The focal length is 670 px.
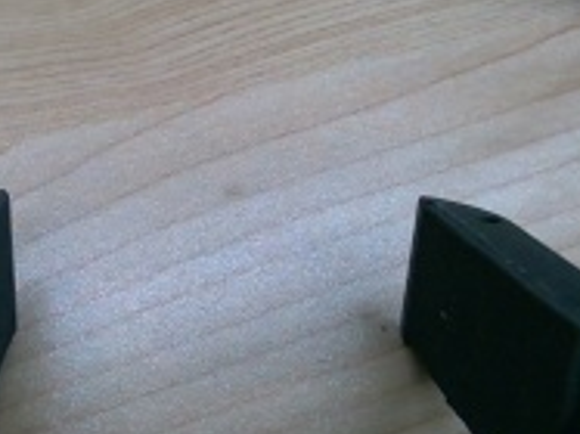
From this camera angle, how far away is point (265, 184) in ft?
0.41

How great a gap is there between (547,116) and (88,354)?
0.333 ft

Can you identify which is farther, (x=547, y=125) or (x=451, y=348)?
(x=547, y=125)

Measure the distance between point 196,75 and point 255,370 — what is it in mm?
60

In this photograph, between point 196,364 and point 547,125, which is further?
point 547,125

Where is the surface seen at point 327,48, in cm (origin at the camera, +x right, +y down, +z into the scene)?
(0.7, -3.5, 14.4)

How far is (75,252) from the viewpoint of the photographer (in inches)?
4.37

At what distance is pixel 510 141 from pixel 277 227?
5.1 cm

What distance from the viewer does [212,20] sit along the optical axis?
142 millimetres

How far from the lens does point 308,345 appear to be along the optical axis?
112 mm

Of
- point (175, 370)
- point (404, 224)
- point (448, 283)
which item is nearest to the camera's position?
point (448, 283)

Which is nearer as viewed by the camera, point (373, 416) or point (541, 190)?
point (373, 416)

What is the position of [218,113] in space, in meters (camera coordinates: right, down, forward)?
(-0.014, -0.020, 0.131)

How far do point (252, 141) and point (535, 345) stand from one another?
7.2cm

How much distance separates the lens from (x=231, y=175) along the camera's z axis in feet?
0.41

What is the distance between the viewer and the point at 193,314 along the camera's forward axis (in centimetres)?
11.0

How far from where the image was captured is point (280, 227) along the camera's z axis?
0.12 meters

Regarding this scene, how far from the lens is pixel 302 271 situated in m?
0.12

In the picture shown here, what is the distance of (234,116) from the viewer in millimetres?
131

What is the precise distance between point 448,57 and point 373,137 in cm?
2.8

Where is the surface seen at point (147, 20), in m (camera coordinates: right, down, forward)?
(-0.030, -0.042, 0.139)

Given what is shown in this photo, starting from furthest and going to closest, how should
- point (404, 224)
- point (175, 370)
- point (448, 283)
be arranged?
1. point (404, 224)
2. point (175, 370)
3. point (448, 283)

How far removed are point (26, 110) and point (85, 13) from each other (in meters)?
0.03
